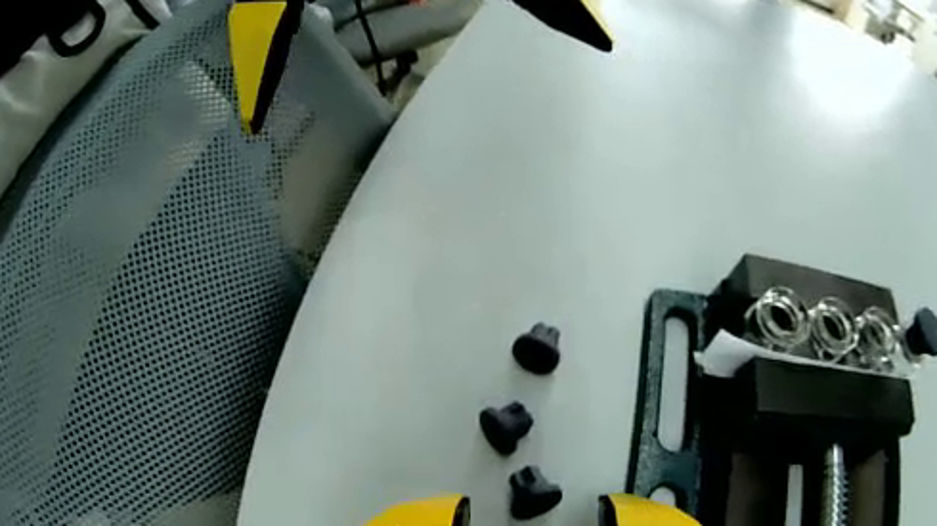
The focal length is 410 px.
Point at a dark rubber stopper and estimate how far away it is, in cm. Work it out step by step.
Position in the image: (507, 423)
Endpoints: (487, 441), (522, 406)
Apparent size = √((522 - 487)² + (441 - 406)²) = 49 px
Actual size ≈ 1.8 cm
Distance = focal length × actual size / apparent size = 410 × 1.8 / 49 = 15.1 cm
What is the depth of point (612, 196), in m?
0.20
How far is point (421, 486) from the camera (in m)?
0.14
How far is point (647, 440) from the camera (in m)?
0.14
